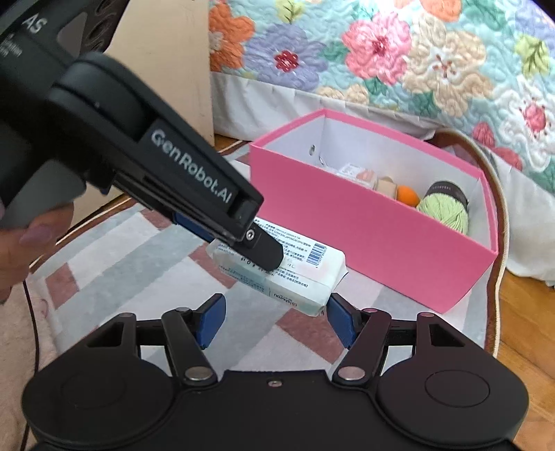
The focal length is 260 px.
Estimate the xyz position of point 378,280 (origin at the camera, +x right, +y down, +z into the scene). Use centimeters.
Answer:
(12.2, 4.7, 28.2)

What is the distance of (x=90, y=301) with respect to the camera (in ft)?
0.799

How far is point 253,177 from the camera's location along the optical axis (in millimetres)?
303

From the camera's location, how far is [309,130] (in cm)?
38.3

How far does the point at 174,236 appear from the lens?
32.3 cm

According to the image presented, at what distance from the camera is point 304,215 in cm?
29.1

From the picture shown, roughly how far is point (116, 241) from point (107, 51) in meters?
0.283

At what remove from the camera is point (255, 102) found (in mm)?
479

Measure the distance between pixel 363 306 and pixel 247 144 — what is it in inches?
16.10

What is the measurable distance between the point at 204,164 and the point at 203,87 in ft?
1.472

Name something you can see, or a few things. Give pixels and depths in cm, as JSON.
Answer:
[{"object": "pale cabinet", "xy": [167, 69], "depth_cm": 33.4}]

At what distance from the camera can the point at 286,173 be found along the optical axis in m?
0.268

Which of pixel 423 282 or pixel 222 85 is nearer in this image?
pixel 423 282

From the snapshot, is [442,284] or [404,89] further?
[404,89]

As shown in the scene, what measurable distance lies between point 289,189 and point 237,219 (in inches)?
8.01

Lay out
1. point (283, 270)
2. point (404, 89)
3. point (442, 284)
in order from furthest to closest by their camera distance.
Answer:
point (404, 89)
point (442, 284)
point (283, 270)

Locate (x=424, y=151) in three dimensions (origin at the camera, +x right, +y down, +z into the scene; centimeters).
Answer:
(23.3, -13.7, 33.5)

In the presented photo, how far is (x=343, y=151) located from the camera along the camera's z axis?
1.389ft
